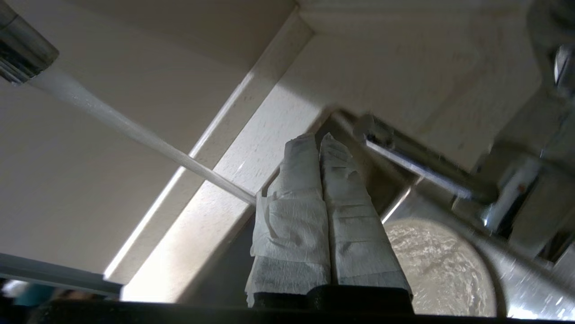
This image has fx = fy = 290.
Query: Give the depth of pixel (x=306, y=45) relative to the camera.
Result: 44.8 cm
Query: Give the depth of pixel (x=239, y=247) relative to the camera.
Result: 38.4 cm
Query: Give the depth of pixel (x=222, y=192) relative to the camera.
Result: 40.6 cm
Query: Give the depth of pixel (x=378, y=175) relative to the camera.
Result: 42.5 cm
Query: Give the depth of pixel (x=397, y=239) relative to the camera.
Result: 39.4 cm
